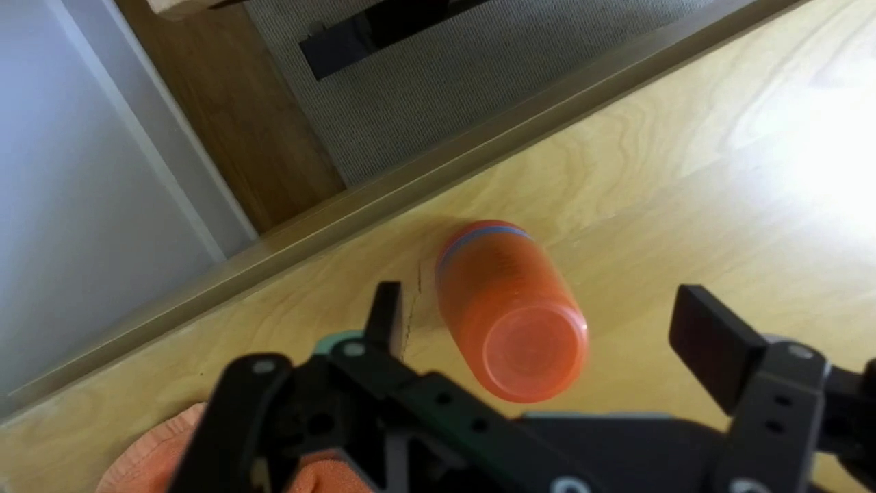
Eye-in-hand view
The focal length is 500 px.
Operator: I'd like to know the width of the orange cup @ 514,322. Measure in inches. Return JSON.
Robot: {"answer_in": 2.4}
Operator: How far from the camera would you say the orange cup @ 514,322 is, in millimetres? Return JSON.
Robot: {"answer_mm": 228}
